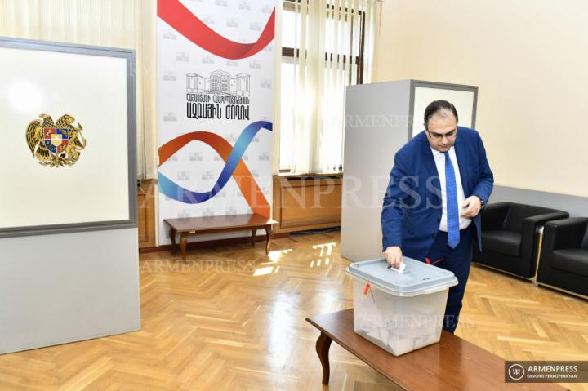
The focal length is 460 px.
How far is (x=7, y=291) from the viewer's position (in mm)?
3006

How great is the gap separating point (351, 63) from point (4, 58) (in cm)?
495

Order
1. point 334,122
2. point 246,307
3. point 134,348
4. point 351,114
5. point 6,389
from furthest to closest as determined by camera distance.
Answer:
point 334,122 → point 351,114 → point 246,307 → point 134,348 → point 6,389

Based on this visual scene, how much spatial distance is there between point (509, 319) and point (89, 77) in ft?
12.3

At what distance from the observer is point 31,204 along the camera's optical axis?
300 centimetres

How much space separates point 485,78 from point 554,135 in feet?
3.91

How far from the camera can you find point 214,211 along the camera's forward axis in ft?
19.2

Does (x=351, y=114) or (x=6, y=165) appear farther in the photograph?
(x=351, y=114)

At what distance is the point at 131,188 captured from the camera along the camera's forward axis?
10.8 ft

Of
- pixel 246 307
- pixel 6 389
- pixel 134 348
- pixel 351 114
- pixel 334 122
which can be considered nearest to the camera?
pixel 6 389

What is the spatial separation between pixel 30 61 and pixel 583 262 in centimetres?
464

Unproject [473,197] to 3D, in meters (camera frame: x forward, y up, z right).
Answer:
(2.42, -0.01, 0.95)

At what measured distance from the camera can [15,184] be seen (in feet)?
9.64

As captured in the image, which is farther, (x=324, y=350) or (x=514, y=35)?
(x=514, y=35)

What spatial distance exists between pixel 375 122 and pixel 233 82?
200 centimetres

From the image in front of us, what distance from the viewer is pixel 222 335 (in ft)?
11.3

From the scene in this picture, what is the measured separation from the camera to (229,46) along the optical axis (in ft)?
18.8

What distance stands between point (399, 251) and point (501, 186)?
3.88 meters

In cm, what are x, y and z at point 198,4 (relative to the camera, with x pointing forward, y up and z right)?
(547, 228, -114)

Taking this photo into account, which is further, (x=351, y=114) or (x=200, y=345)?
(x=351, y=114)

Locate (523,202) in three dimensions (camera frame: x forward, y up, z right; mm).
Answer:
(5316, -76, 2659)

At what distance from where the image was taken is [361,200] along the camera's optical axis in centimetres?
518

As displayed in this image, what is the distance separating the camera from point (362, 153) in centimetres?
509
